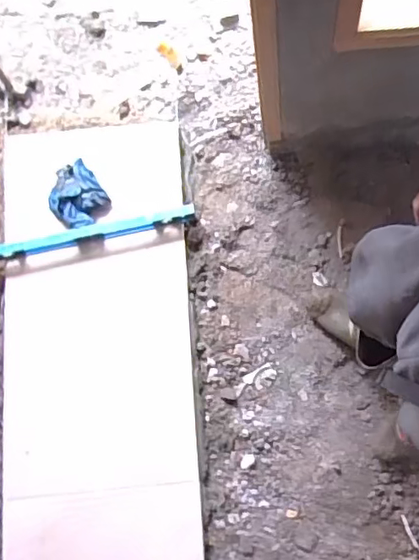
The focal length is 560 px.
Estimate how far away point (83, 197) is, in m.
1.555
